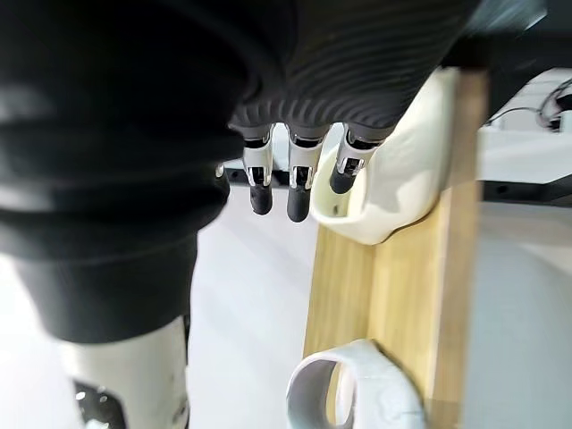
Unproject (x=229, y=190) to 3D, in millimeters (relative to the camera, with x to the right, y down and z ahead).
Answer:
(-13, -9, 69)

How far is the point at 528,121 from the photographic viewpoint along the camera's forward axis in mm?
257

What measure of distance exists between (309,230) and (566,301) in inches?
12.31

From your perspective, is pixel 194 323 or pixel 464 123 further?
pixel 194 323

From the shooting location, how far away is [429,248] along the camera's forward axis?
0.166 meters

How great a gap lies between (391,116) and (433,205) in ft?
0.362

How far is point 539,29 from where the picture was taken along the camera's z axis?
5.58 inches

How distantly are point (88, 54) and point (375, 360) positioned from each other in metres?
0.226

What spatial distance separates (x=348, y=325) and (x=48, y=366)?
21.50 inches

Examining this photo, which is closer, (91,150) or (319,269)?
(91,150)

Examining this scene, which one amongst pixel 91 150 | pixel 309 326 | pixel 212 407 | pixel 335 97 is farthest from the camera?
pixel 212 407

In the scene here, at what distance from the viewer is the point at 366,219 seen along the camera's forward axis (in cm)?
21.3

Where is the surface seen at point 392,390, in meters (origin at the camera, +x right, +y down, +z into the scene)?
(0.068, 0.099, 0.161)

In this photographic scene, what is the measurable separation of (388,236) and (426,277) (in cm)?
8.0

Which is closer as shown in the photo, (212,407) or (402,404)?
(402,404)

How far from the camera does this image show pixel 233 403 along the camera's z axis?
1.389 feet

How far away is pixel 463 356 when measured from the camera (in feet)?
0.500

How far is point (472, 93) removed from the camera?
0.515ft

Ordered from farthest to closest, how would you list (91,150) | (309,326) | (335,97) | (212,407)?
(212,407)
(309,326)
(335,97)
(91,150)

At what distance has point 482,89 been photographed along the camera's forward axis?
0.158m

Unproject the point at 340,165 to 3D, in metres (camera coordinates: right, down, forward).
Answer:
(0.032, -0.031, 0.140)

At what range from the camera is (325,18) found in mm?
45

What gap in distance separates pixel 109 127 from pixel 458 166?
0.586ft
